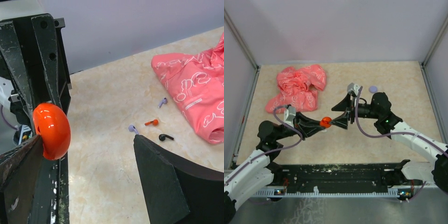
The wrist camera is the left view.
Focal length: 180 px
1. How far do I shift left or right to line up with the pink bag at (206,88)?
Right 24.9 centimetres
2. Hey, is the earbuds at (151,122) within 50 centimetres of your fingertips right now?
Yes
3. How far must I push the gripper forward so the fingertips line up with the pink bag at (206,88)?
~21.3 centimetres
